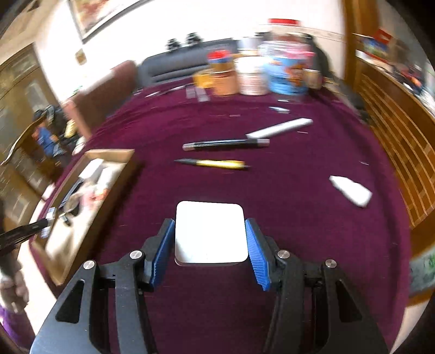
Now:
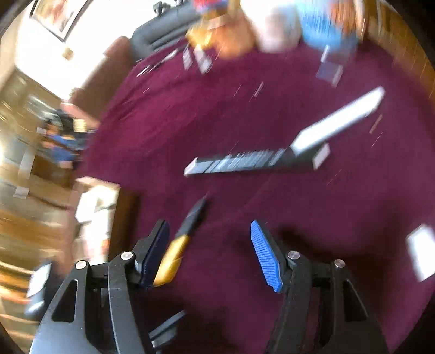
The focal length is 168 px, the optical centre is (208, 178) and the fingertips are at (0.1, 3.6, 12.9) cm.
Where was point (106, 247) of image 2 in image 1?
[103, 196]
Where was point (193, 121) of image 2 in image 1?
[188, 127]
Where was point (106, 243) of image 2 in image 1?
[105, 192]
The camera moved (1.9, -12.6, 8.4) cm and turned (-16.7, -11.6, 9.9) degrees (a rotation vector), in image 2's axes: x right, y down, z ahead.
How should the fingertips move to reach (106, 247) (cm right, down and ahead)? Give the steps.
Match in image 1: (103, 196)
Lens distortion: too large to triangulate
Depth ≈ 19.3 cm
Right of the camera ≈ -14.6 cm
Down from the camera ≈ 9.9 cm
From the fingertips = (right, down, depth) - fingertips = (-14.6, 9.9, 19.3) - (0.1, 3.6, 12.9) = (-14.7, 6.3, 6.4) cm
Would the fingertips close on that exact spot? no
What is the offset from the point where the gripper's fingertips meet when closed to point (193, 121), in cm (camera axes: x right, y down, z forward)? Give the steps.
Match in image 1: (188, 127)
Lens distortion: small
Without the rotation = (188, 127) rotated by (16.7, 11.6, -9.9) degrees = (208, 69)
Shift in y = 69 - 121 = -52 px
Pixels from centre = 69 - 178 = -109 px
Depth = (focal length × move down - pixels from centre × move ahead) / shift = (168 × (-12.6) - (-109) × 8.4) / (-52) = (-2116.8 - (-915.6)) / (-52) = -1201.2 / (-52) = 23.1 cm
Right of the camera ≈ -2.2 cm
Down from the camera ≈ -8.2 cm
From the fingertips = (right, down, depth) - fingertips = (-2.2, -8.2, 23.1) - (0.1, 3.6, 12.9) = (-2.3, -11.8, 10.2) cm
Would the fingertips close on that exact spot? no
